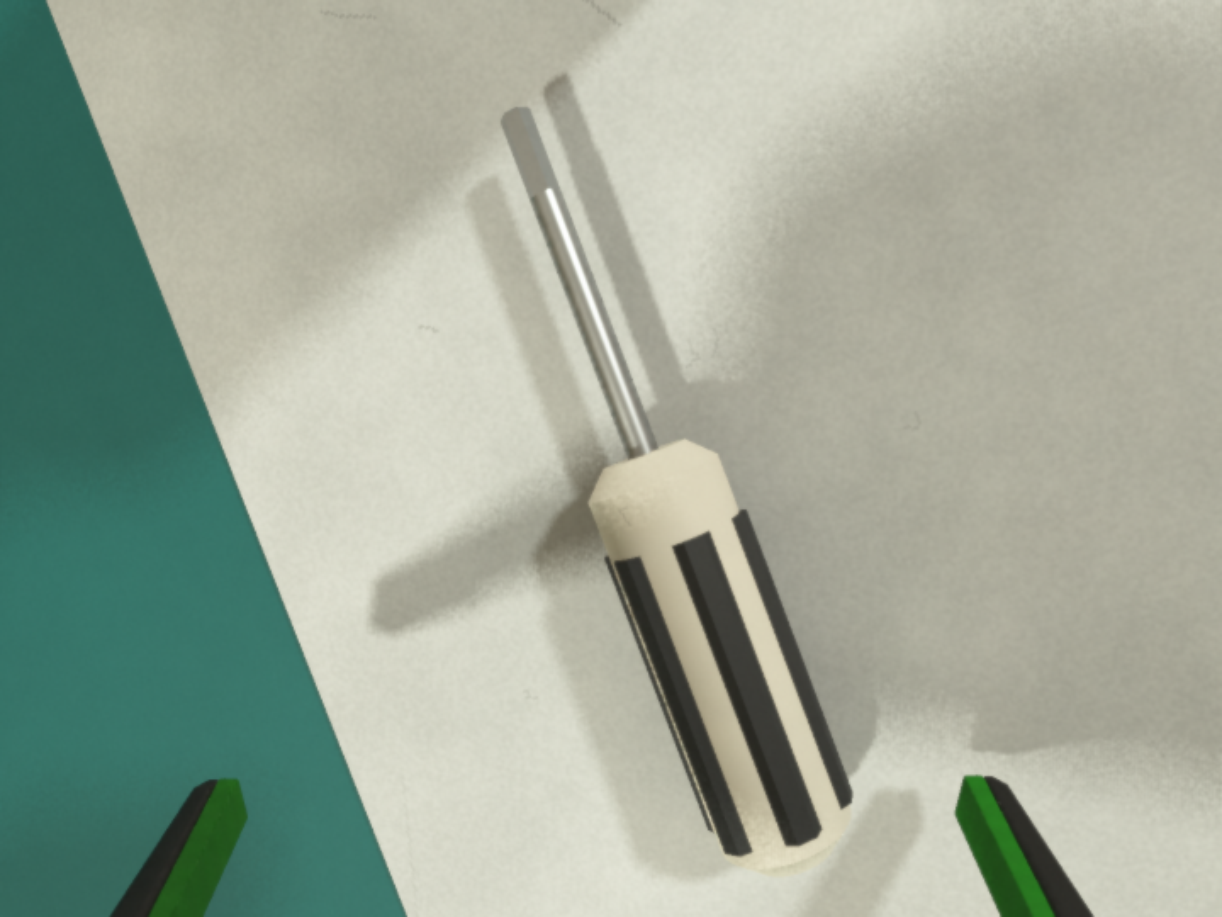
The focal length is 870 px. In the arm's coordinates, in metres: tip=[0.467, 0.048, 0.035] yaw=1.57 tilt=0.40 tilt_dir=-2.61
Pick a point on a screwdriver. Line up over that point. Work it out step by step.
Screwdriver: pixel (700, 598)
Going straight down, the gripper lands at: (629, 731)
Error right in the picture: about 0.010 m
Error up in the picture: about 0.023 m
Picture right, in the arm's axes = (cos(yaw), sin(yaw)) = (cos(1.57), sin(1.57)) = (0.001, 1.000)
Picture up, in the arm's axes = (-sin(yaw), cos(yaw)) = (-1.000, 0.001)
Move = error right * picture right + error up * picture up = 0.010 * (0.001, 1.000) + 0.023 * (-1.000, 0.001) = (-0.023, 0.010) m
New position = tip + move = (0.467, 0.048) + (-0.023, 0.010) = (0.444, 0.058) m
Length of the move = sqrt((-0.023)^2 + 0.010^2) = 0.025 m
Lined up to begin with (within 0.02 m)? 0.025 >= 0.02, so no
